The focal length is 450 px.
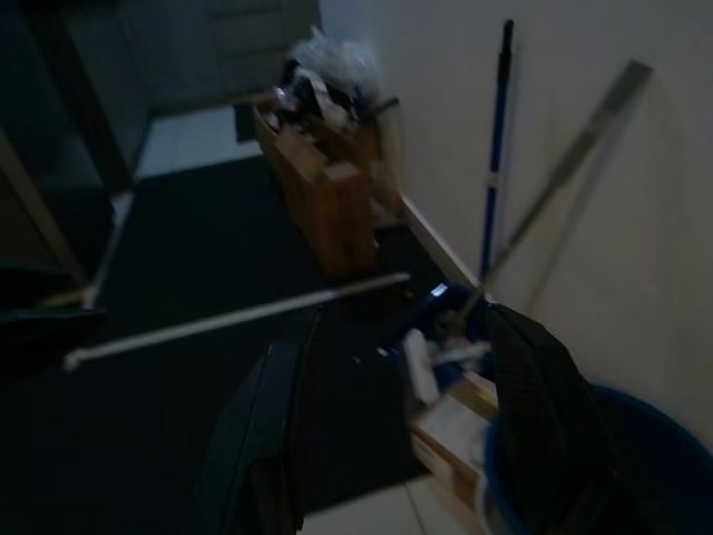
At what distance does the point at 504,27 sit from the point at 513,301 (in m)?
0.558

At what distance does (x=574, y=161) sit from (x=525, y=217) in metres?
0.119

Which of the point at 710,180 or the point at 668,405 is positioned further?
the point at 668,405

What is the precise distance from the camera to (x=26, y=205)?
1.297m

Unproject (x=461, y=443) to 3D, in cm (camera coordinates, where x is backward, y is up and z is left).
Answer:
(-81.6, -32.4, -19.2)

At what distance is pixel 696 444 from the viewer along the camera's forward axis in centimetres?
59.3

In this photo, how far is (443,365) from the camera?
3.492 feet

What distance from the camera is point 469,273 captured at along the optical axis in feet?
3.962

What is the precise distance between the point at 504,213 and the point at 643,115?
15.93 inches

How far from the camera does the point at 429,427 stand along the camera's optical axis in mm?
848

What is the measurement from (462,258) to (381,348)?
0.334m

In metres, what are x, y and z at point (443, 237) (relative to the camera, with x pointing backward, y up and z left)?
(-1.337, 0.075, -0.261)

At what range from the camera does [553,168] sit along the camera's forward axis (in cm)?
76.5

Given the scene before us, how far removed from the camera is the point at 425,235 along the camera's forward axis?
1.444m

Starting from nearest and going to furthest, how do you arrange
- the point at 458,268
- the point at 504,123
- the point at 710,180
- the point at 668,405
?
the point at 710,180 → the point at 668,405 → the point at 504,123 → the point at 458,268

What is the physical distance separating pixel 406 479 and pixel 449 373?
0.844ft

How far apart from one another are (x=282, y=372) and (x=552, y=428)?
47 millimetres

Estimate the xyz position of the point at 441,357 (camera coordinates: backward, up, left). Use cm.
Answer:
(-105.4, -21.8, -20.1)

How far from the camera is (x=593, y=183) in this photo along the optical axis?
2.243ft

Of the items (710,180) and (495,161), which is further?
(495,161)

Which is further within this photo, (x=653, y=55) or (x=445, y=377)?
(x=445, y=377)

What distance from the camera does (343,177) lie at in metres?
1.228

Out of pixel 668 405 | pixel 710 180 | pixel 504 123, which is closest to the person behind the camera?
pixel 710 180
